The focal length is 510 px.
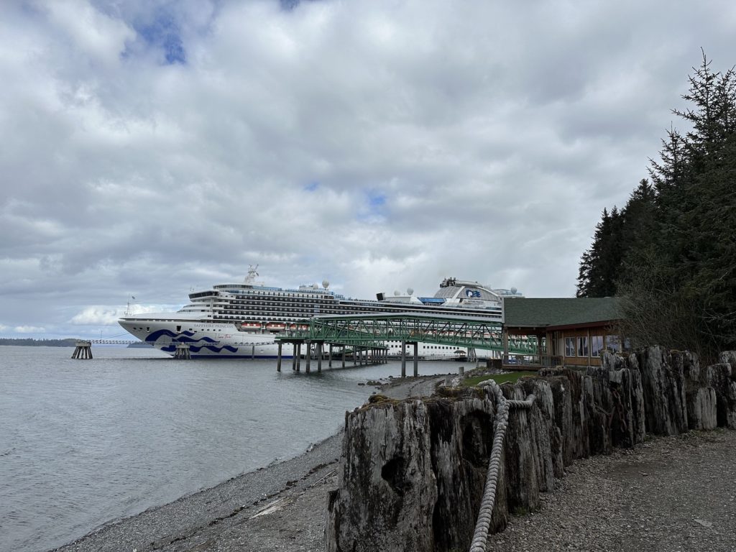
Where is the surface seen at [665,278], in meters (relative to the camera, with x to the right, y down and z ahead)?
(10.37, 0.09, 17.58)

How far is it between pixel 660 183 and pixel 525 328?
12.6 metres

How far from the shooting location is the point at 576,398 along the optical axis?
7344 millimetres

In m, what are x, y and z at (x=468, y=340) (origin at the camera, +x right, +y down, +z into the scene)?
(10.61, 6.81, 53.47)

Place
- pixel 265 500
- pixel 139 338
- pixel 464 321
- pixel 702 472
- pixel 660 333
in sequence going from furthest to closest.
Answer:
pixel 139 338, pixel 464 321, pixel 660 333, pixel 265 500, pixel 702 472

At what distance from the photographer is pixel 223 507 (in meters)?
10.1

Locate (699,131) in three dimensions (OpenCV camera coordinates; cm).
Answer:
(1212, -526, 1845)

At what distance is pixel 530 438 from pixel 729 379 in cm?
619

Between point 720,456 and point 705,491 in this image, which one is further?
point 720,456

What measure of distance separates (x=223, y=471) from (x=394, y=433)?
37.9 feet

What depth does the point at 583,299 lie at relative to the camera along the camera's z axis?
31.3m

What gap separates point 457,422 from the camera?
454cm

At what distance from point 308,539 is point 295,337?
61.1 metres

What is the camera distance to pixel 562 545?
4.41 meters

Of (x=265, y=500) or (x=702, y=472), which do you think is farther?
(x=265, y=500)

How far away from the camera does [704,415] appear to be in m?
9.08

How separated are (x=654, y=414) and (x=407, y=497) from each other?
6755mm

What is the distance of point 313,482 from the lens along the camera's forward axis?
1095 cm

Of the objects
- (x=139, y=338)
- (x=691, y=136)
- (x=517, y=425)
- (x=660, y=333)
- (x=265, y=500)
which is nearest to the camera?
(x=517, y=425)

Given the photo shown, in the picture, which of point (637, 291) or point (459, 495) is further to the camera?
point (637, 291)

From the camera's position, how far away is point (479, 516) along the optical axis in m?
4.05

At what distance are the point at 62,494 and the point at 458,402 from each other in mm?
11515

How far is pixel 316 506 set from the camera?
787 cm
